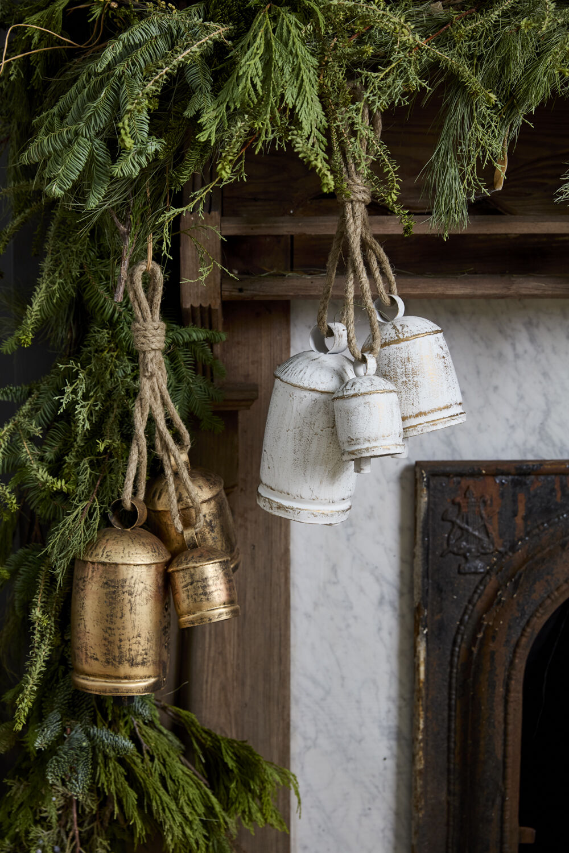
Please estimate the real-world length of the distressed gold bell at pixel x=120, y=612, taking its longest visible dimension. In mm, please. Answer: 189 mm.
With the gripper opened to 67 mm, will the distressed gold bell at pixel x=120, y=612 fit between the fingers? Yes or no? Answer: No.
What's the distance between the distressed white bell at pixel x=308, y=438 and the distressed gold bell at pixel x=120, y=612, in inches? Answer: 9.8 in.
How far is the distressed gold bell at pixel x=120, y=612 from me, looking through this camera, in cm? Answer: 84.1 cm.
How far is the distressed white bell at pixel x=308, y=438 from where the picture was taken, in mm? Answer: 812 mm.
